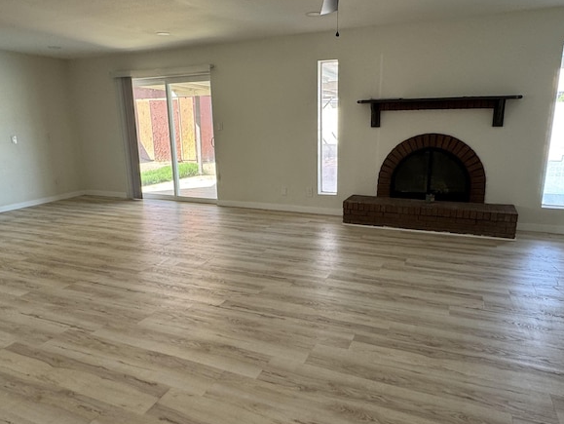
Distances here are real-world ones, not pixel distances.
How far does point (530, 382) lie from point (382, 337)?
0.78 m

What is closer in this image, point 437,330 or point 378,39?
point 437,330

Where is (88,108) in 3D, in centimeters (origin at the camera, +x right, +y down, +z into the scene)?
(-350, -187, 708)

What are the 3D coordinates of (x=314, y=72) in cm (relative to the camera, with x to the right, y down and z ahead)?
(44, -191, 534)

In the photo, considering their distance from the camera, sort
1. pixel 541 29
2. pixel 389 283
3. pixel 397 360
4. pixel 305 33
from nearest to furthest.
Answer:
pixel 397 360, pixel 389 283, pixel 541 29, pixel 305 33

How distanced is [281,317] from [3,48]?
613 cm

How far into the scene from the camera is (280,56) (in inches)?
216

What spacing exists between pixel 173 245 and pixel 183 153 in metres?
2.75

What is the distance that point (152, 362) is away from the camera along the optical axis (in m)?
2.18

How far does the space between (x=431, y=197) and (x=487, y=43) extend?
6.12 ft

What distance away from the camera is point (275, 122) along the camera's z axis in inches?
225

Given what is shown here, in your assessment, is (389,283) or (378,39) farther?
(378,39)

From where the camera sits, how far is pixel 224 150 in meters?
6.16

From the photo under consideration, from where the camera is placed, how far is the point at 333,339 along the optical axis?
237 cm

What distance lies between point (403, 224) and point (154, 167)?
4.52 m

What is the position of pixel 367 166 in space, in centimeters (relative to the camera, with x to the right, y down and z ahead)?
(116, -62, 527)

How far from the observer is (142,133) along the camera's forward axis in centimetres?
692

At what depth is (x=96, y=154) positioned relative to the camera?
285 inches

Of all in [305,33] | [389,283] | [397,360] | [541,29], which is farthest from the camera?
[305,33]

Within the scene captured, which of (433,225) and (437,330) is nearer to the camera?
(437,330)

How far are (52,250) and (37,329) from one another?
1.94 meters

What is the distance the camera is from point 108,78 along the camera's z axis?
6.78 meters

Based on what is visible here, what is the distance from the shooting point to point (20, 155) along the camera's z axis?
6433 millimetres
